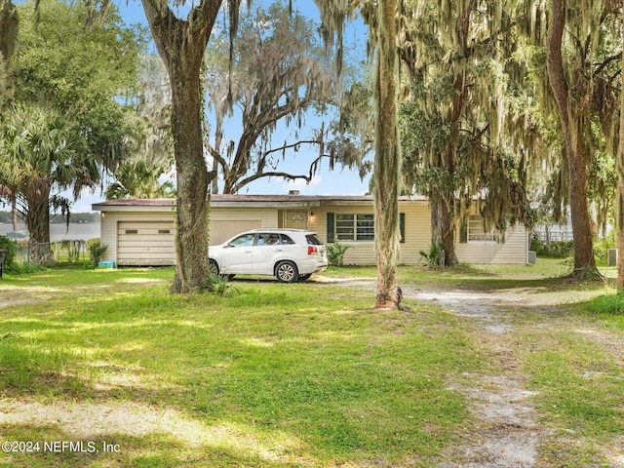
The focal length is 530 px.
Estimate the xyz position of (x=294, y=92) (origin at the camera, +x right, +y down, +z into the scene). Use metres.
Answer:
(-0.82, -6.86, 25.39)

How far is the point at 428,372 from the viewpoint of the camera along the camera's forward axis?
5.31 m

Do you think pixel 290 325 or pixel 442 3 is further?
pixel 442 3

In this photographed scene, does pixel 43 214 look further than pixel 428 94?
Yes

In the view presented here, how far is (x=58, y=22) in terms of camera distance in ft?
72.4

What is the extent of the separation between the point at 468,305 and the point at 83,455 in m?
8.64

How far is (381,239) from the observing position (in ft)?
28.9

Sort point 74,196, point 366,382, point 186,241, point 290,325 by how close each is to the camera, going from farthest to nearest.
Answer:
point 74,196, point 186,241, point 290,325, point 366,382

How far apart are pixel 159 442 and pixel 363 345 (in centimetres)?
347

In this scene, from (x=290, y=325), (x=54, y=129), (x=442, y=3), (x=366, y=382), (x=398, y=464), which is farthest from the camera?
(x=54, y=129)

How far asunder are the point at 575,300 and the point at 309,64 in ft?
57.7

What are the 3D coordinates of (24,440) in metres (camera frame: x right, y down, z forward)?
(-1.87, 1.34, 3.42)

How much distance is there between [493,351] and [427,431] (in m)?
3.04

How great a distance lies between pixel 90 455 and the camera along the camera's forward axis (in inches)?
127

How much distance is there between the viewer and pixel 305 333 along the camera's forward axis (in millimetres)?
7273

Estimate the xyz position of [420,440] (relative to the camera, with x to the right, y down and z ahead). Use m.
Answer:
(0.75, 1.41, 3.60)

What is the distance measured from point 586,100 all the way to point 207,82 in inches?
693

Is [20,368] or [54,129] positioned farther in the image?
[54,129]

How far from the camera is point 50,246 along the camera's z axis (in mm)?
21172

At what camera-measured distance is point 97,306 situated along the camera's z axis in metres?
9.67

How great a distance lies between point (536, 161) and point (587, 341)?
12.5 metres

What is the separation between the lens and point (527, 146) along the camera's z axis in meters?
16.9

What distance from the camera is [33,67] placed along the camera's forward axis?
20656 mm
